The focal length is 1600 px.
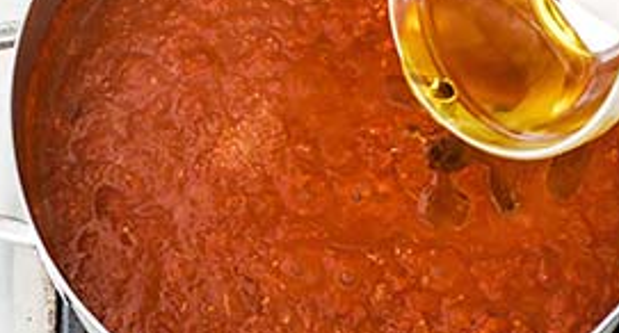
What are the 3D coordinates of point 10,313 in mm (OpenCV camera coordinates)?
(-193, 95, 1044)

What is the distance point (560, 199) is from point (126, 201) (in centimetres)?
27

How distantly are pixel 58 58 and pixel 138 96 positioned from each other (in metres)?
0.06

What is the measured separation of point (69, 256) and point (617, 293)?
33 cm

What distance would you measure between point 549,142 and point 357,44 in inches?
8.0

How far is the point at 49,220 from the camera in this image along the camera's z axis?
992 mm

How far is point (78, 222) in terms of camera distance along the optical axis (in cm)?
99

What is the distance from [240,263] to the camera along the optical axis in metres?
0.97

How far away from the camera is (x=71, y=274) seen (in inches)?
38.6

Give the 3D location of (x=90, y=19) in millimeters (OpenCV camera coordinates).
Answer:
(-144, -97, 1056)

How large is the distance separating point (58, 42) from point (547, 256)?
13.5 inches

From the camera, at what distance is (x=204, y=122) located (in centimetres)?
101

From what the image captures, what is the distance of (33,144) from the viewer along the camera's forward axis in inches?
40.0

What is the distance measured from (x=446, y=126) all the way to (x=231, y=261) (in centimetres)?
16

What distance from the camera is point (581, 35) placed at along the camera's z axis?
0.83 metres

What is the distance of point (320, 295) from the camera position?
0.96 metres

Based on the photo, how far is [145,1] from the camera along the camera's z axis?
3.50ft

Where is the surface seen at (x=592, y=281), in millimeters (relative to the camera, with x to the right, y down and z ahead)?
(171, 70, 966)
